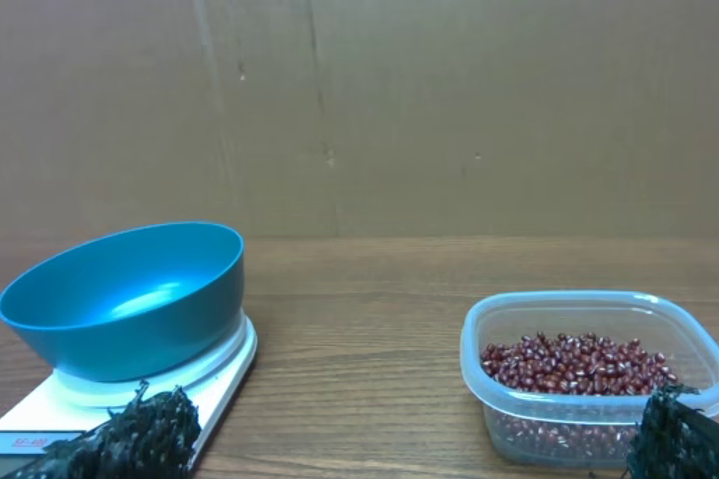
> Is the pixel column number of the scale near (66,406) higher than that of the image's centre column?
No.
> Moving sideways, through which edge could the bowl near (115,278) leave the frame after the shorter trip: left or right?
Left.
